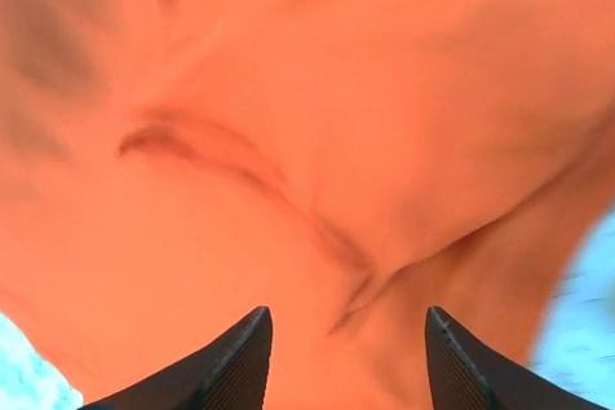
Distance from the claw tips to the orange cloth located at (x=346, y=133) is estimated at 11 centimeters.
